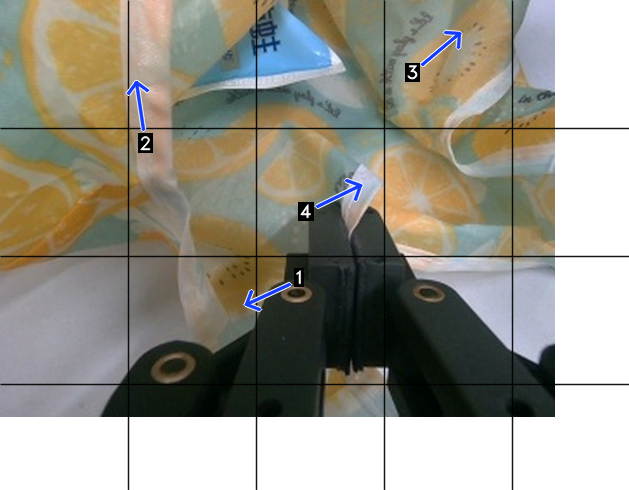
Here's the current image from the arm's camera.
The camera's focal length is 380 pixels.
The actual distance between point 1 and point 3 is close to 5.2 in.
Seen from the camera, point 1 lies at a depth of 4.2 in.
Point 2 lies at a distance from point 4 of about 2.4 in.
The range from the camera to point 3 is 5.7 in.
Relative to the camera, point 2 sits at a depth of 3.5 in.
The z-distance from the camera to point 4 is 4.0 in.
